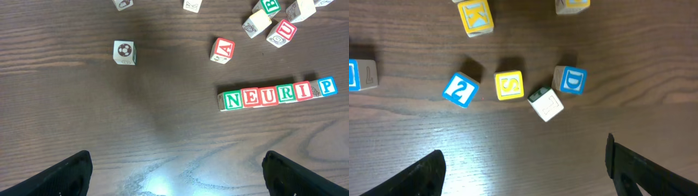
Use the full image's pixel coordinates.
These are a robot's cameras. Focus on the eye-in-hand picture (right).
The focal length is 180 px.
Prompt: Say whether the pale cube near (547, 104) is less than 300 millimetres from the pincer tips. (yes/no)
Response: yes

